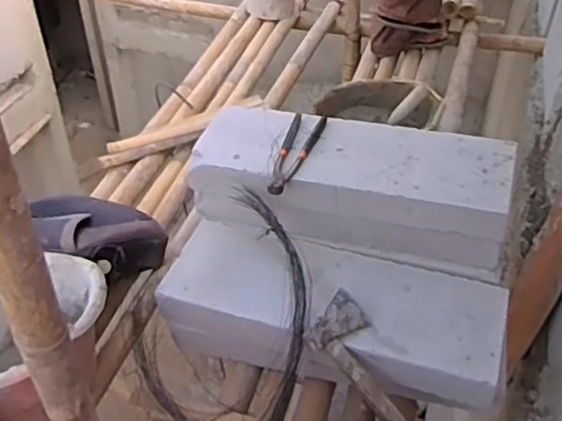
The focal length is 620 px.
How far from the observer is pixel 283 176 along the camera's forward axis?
3.698 feet

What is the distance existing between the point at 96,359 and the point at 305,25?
5.145ft

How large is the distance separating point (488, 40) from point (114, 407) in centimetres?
185.4

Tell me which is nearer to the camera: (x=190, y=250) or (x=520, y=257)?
(x=190, y=250)

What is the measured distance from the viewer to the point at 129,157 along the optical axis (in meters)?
1.66

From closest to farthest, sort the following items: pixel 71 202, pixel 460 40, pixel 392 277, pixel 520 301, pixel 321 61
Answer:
pixel 392 277
pixel 71 202
pixel 520 301
pixel 460 40
pixel 321 61

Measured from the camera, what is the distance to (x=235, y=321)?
112.0 cm

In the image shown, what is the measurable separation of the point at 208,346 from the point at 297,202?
308 millimetres

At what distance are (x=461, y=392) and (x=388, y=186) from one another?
1.165 ft

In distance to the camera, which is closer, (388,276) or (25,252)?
(25,252)

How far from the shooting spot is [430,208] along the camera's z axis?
3.504 ft

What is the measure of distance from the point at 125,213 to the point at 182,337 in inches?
11.92

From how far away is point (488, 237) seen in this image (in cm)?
105.7

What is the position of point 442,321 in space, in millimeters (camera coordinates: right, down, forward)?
(275, 188, 1066)

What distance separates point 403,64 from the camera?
202.2cm

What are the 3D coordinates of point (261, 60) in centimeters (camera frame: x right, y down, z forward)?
(-6.5, -51.0, 209.5)

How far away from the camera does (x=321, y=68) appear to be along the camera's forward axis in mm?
2382

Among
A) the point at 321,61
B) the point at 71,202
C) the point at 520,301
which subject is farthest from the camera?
the point at 321,61

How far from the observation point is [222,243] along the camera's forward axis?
47.01 inches

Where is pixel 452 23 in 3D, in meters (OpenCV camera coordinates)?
(0.603, -0.661, 2.137)

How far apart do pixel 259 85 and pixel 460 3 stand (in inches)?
31.52

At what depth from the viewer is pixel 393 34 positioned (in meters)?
1.98

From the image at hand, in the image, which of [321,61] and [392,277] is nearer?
[392,277]
